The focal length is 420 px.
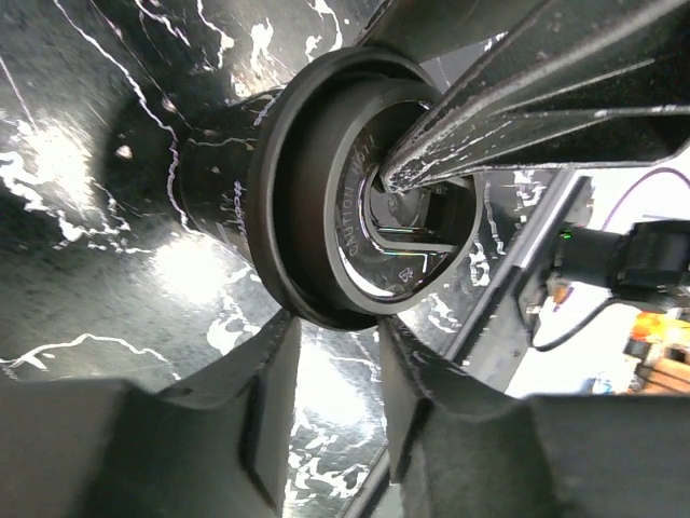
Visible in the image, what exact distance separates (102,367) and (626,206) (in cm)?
72.4

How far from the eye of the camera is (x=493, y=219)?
1.269 feet

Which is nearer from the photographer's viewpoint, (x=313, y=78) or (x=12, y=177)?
(x=313, y=78)

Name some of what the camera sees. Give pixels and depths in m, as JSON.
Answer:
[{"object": "cup", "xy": [226, 205], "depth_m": 0.141}]

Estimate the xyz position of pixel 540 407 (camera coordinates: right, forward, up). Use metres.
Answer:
(0.016, 0.033, -0.012)

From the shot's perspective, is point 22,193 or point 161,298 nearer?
point 22,193

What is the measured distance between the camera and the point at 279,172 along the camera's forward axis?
11.6cm

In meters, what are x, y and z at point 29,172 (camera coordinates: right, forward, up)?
(-0.112, 0.148, 0.032)

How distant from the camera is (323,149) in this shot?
107mm

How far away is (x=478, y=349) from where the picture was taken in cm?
42.0

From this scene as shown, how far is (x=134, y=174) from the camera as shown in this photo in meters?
0.17

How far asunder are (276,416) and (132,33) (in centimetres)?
15.8

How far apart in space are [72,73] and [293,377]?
5.41 inches

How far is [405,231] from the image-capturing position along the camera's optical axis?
0.14m

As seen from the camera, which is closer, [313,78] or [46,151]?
[313,78]

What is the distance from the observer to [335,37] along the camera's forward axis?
0.734 feet

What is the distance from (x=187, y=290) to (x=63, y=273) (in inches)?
2.02

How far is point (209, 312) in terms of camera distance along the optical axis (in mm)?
209
